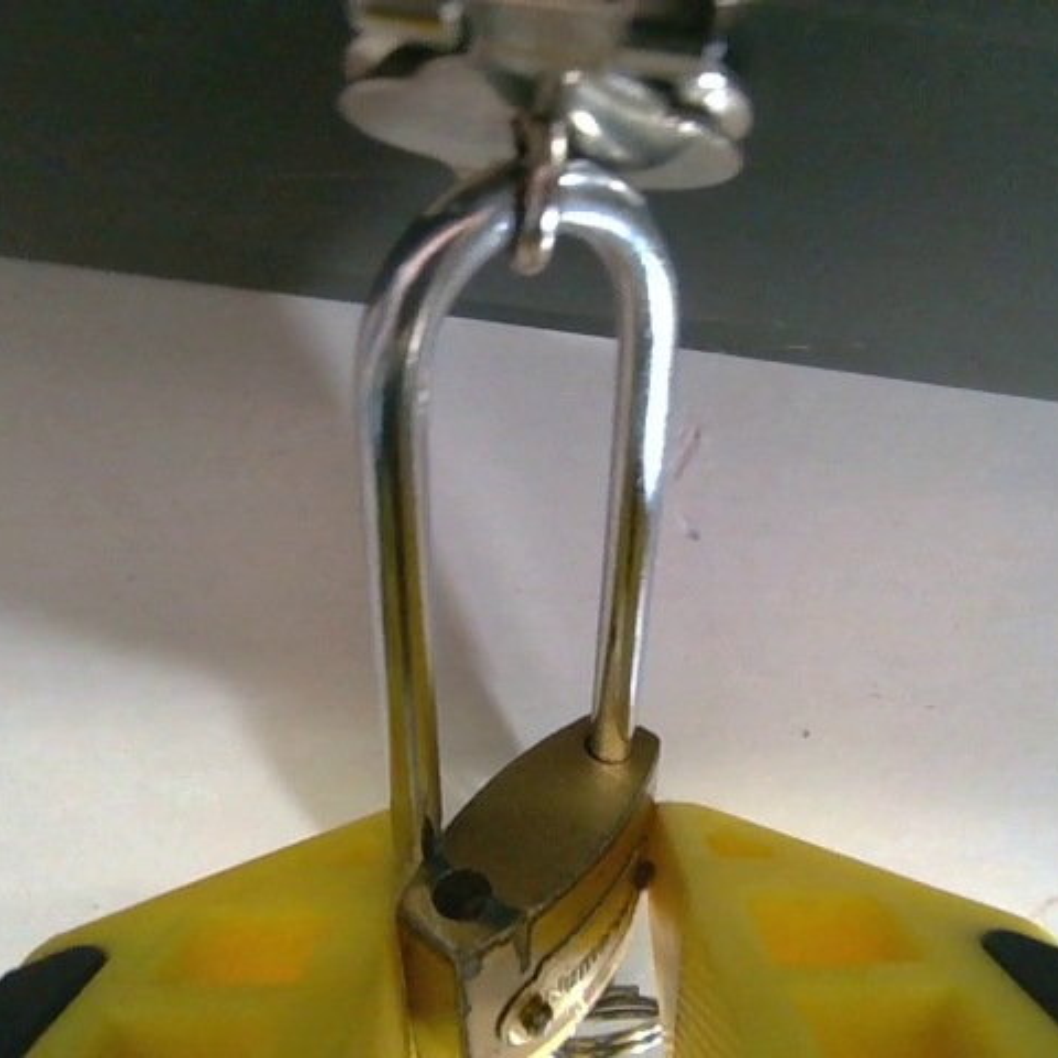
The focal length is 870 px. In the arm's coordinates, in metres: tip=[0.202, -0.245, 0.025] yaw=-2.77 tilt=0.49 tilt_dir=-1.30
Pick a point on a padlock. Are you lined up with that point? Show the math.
Padlock: pixel (536, 849)
Going straight down, the gripper lands at: (540, 850)
Offset right in the image ≈ -0.001 m
Offset up in the image ≈ 0.005 m
Image right, in the arm's axes = (cos(yaw), sin(yaw)) = (cos(-2.77), sin(-2.77)) = (-0.932, -0.363)
Image up, in the arm's axes = (-sin(yaw), cos(yaw)) = (0.363, -0.932)
Move = offset right × image right + offset up × image up = -0.001 × (-0.932, -0.363) + 0.005 × (0.363, -0.932) = (0.003, -0.004) m
Target = tip + move = (0.202, -0.245) + (0.003, -0.004) = (0.205, -0.249) m
Length of the move = √(0.003² + (-0.004)²) = 0.005 m
Lined up (within 0.02 m)? 0.005 < 0.02, so yes
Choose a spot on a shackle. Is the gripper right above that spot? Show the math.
Shackle: pixel (397, 508)
Going straight down, the gripper lands at: (540, 850)
Offset right in the image ≈ -0.011 m
Offset up in the image ≈ 0.034 m
Image right, in the arm's axes = (cos(yaw), sin(yaw)) = (cos(-2.77), sin(-2.77)) = (-0.932, -0.363)
Image up, in the arm's axes = (-sin(yaw), cos(yaw)) = (0.363, -0.932)
Move = offset right × image right + offset up × image up = -0.011 × (-0.932, -0.363) + 0.034 × (0.363, -0.932) = (0.023, -0.028) m
Target = tip + move = (0.202, -0.245) + (0.023, -0.028) = (0.225, -0.273) m
Length of the move = √(0.023² + (-0.028)²) = 0.036 m
Lined up (within 0.02 m)? 0.036 ≥ 0.02, so no
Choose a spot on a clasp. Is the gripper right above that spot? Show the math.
Clasp: pixel (536, 89)
Going straight down, the gripper lands at: (540, 850)
Offset right in the image ≈ -0.002 m
Offset up in the image ≈ 0.056 m
Image right, in the arm's axes = (cos(yaw), sin(yaw)) = (cos(-2.77), sin(-2.77)) = (-0.932, -0.363)
Image up, in the arm's axes = (-sin(yaw), cos(yaw)) = (0.363, -0.932)
Move = offset right × image right + offset up × image up = -0.002 × (-0.932, -0.363) + 0.056 × (0.363, -0.932) = (0.022, -0.051) m
Target = tip + move = (0.202, -0.245) + (0.022, -0.051) = (0.224, -0.296) m
Length of the move = √(0.022² + (-0.051)²) = 0.056 m
Lined up (within 0.02 m)? 0.056 ≥ 0.02, so no
